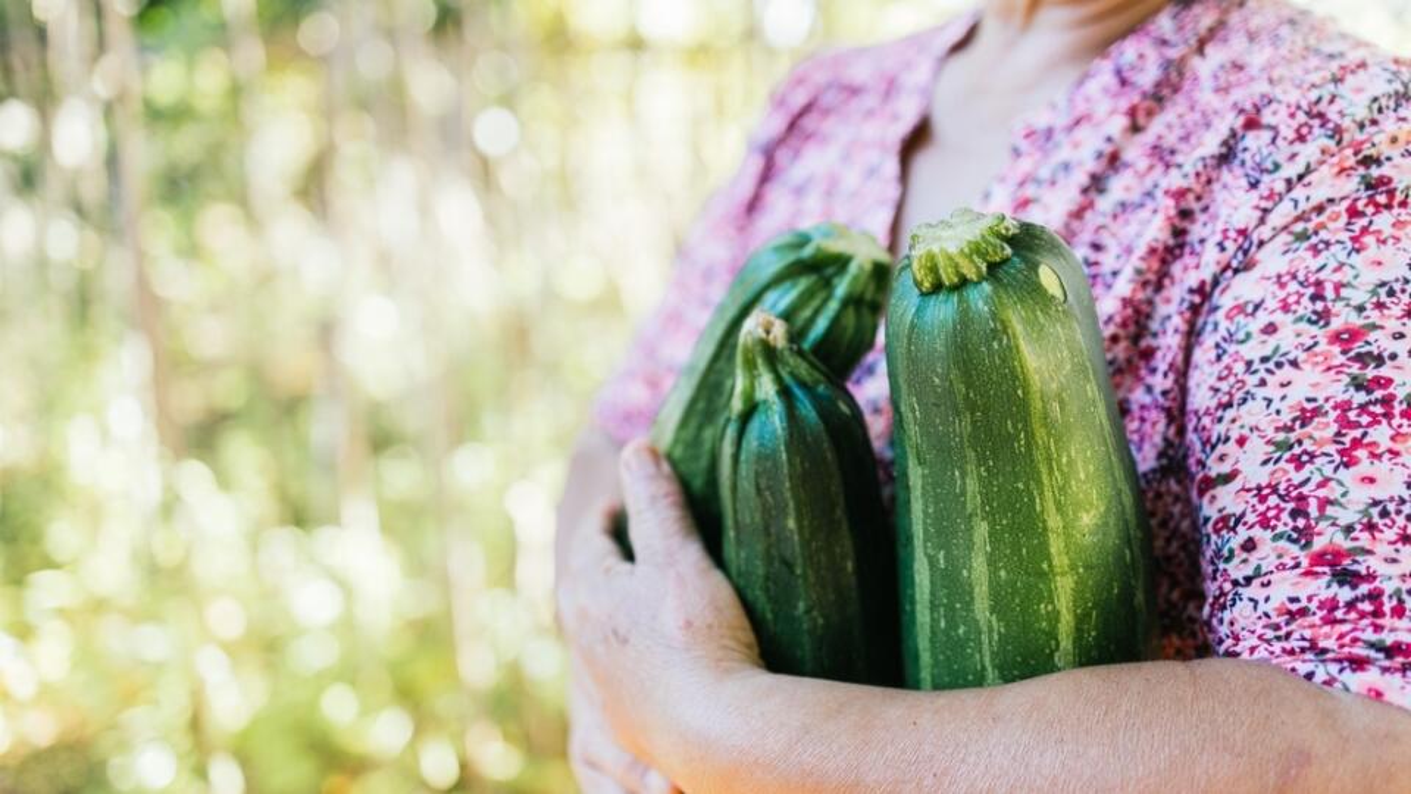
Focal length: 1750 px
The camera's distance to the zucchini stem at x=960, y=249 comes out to 65.4 cm.
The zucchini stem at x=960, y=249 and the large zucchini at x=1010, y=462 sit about 8.2 cm from each other.
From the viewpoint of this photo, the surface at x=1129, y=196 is 74.0 cm away.
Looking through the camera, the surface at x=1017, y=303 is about 64.5 cm away.
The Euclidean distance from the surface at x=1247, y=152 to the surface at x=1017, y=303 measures 13.0 cm.
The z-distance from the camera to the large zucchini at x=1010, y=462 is 65.0 cm.
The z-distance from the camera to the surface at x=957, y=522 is 66.3 cm.
